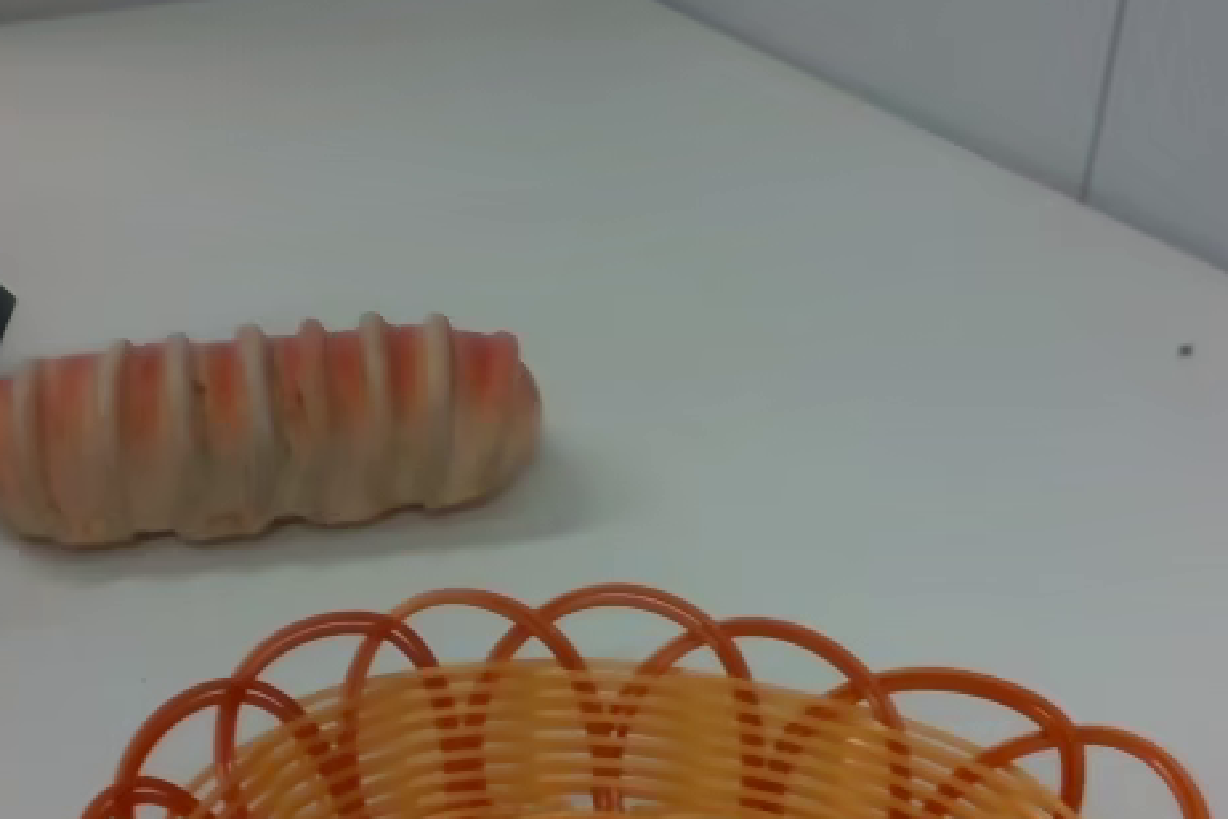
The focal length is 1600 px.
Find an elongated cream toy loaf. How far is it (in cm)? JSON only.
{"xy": [251, 432], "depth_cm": 38.8}
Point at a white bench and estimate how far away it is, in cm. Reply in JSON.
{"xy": [849, 328], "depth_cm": 51.0}
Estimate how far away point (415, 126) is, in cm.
67.4
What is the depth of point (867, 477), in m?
0.43
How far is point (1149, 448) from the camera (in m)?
0.44
